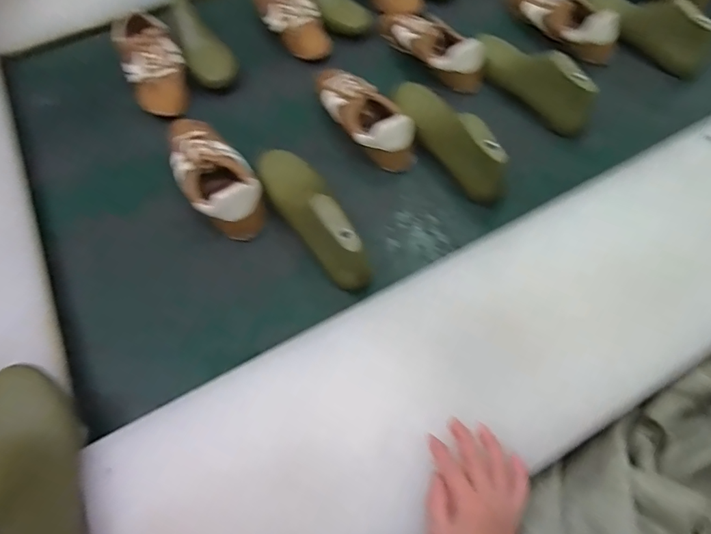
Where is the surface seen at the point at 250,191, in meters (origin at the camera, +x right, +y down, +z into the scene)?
(-0.147, -0.106, 0.636)

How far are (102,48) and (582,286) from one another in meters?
0.938

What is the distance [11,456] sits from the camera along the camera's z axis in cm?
42.2

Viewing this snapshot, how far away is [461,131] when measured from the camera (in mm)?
653

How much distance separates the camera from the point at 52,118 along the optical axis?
2.573 ft

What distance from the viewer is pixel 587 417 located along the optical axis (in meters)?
0.486

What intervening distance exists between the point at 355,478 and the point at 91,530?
255mm

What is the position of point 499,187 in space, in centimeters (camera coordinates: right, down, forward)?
(20.2, -11.3, 65.0)

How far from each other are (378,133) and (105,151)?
45.8 cm

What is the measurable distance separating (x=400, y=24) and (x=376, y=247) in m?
0.438

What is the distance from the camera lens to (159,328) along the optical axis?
1.975 ft

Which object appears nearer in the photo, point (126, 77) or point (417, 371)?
point (417, 371)

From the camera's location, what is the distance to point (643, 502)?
503 mm

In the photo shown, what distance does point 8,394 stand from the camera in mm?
469

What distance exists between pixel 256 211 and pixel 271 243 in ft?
0.177

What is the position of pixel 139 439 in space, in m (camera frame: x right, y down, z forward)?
(-0.226, 0.180, 0.481)

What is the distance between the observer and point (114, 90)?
0.813 metres

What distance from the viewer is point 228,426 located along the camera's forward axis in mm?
503

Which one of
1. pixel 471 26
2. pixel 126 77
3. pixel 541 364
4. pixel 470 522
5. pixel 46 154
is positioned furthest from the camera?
pixel 471 26

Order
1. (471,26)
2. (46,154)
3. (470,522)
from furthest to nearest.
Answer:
(471,26) > (46,154) > (470,522)

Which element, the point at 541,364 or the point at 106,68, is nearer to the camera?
the point at 541,364

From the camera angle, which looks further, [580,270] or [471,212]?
[471,212]

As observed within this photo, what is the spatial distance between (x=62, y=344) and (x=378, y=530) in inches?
17.44
